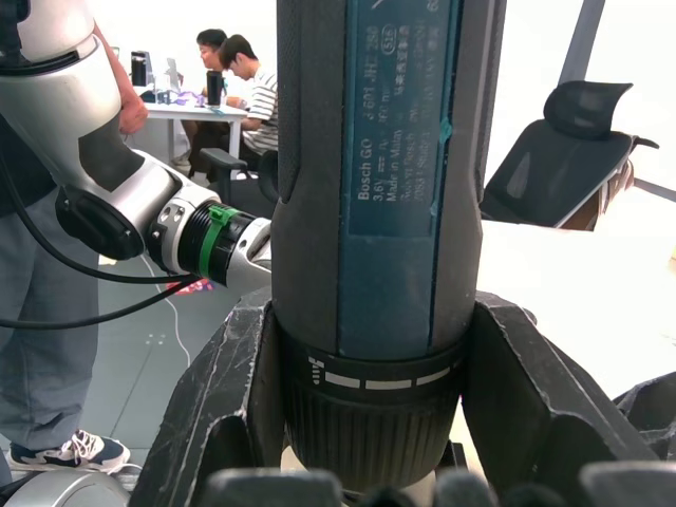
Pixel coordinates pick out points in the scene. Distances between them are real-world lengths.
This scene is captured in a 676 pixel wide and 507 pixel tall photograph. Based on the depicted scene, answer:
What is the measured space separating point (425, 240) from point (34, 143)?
270mm

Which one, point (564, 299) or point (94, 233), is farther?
point (564, 299)

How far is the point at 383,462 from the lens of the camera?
0.079 metres

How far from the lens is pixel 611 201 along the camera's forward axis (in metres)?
1.166

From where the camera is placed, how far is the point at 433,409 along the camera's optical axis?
7.6cm

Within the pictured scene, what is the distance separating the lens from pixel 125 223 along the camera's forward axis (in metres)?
0.266

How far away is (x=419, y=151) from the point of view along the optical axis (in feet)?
0.198

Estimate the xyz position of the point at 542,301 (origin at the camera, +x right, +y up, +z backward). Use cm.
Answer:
(22.7, -5.8, -47.0)

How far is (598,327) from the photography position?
42.8cm

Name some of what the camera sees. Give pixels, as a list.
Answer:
- desk (190, 111)

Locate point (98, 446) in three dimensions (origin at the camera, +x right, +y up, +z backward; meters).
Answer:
(-0.563, -0.453, -0.947)

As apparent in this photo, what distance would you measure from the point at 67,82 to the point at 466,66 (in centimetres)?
24.2

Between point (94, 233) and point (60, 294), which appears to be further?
point (60, 294)

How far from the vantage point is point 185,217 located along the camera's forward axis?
0.907 ft

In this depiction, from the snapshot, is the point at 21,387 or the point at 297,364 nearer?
the point at 297,364

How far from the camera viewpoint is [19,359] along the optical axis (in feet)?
2.583

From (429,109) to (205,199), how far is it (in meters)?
0.250
